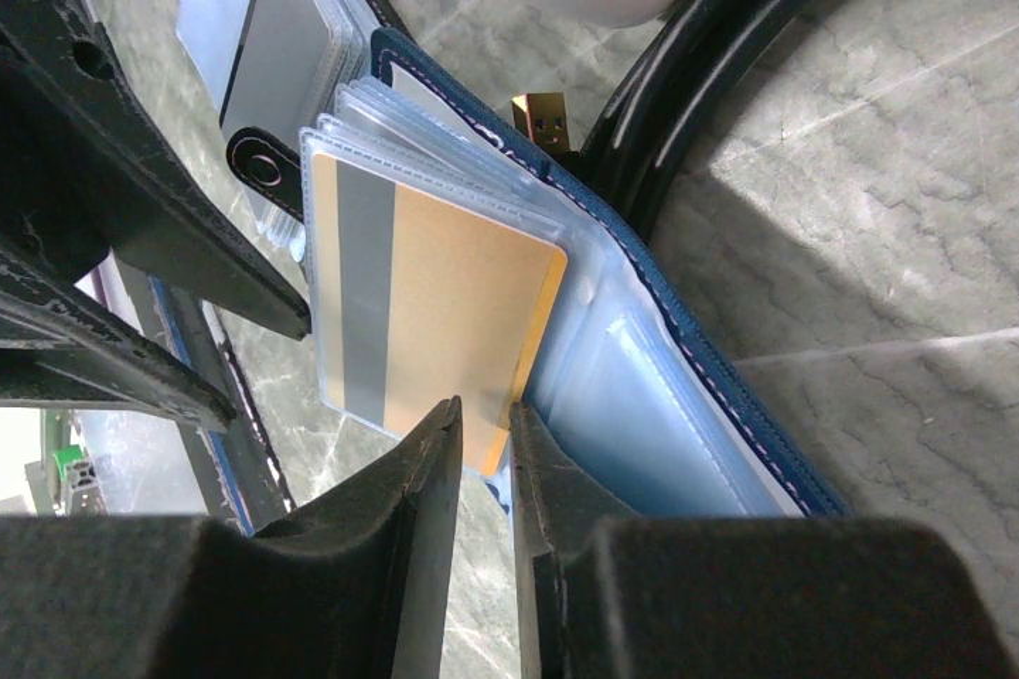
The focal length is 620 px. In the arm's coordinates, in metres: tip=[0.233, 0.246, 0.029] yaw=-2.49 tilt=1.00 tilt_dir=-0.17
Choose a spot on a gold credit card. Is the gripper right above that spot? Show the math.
Gold credit card: at (436, 282)
Spot straight below the gripper: (484, 413)
Offset right in the picture: about 0.003 m
Offset up in the picture: about 0.034 m
Picture right, in the arm's axes = (cos(yaw), sin(yaw)) = (cos(-2.49), sin(-2.49)) = (-0.795, -0.606)
Picture up, in the arm's axes = (-sin(yaw), cos(yaw)) = (0.606, -0.795)
Move = offset right * picture right + offset up * picture up = 0.003 * (-0.795, -0.606) + 0.034 * (0.606, -0.795) = (0.018, -0.029) m
Target = tip + move = (0.233, 0.246) + (0.018, -0.029) = (0.251, 0.217) m
Length of the move = sqrt(0.018^2 + (-0.029)^2) = 0.034 m
Lined up (within 0.02 m)? 0.034 >= 0.02, so no
